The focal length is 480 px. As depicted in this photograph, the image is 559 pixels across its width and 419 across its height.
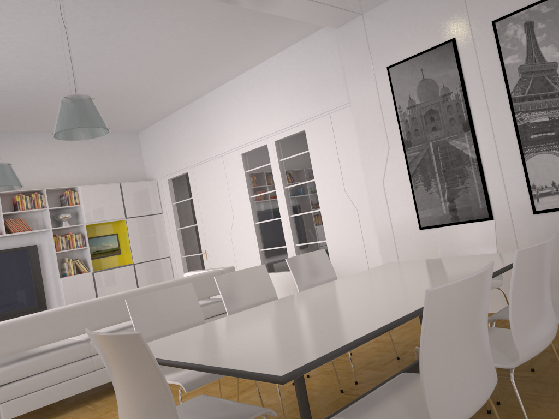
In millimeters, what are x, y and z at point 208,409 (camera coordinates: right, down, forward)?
(-302, 899, 2070)

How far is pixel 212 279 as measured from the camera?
512 cm

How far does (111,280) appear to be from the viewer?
828cm

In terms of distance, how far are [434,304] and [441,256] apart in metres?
2.66

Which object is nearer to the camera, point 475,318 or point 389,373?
point 475,318

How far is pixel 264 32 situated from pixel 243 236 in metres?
3.11

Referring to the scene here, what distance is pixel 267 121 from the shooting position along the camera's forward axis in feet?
22.5

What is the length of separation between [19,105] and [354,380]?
587cm

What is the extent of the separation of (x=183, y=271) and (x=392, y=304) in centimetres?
694

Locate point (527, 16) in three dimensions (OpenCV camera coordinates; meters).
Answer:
(2.13, -1.57, 4.16)

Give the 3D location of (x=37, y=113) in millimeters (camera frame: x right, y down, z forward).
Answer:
(-3597, -1281, 7190)

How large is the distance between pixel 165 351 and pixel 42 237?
6.61 meters

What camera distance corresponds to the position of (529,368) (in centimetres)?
310

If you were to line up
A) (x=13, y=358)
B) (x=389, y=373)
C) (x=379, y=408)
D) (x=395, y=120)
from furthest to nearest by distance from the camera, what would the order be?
(x=395, y=120), (x=13, y=358), (x=389, y=373), (x=379, y=408)

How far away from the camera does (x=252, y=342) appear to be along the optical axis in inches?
81.9

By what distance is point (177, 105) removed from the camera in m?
8.12

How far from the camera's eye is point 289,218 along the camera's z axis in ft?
22.1

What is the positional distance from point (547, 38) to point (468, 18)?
759 mm

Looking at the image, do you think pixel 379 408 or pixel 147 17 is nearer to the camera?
pixel 379 408

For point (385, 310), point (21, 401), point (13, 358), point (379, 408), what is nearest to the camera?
point (379, 408)

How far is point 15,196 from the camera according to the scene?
24.8 ft

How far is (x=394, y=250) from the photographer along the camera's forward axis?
17.6ft

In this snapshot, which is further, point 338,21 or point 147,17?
point 338,21
